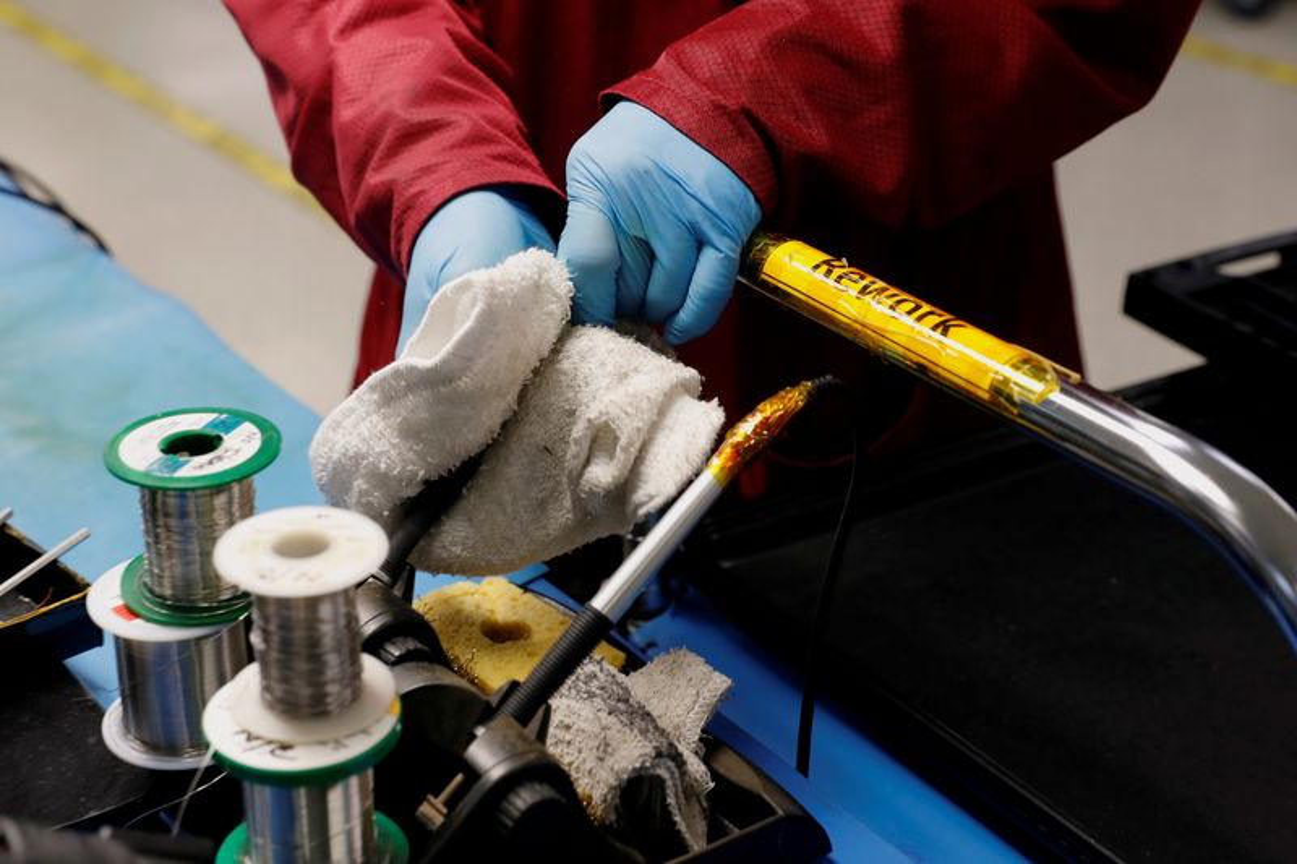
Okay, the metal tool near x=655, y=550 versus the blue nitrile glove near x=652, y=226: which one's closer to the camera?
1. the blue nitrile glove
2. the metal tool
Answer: 2
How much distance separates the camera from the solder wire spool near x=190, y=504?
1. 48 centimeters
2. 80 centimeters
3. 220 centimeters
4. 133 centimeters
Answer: 2
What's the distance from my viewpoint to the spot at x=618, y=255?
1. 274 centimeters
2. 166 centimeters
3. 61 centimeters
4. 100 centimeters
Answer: 4
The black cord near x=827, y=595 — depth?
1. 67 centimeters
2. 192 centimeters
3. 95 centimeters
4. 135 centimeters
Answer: 3
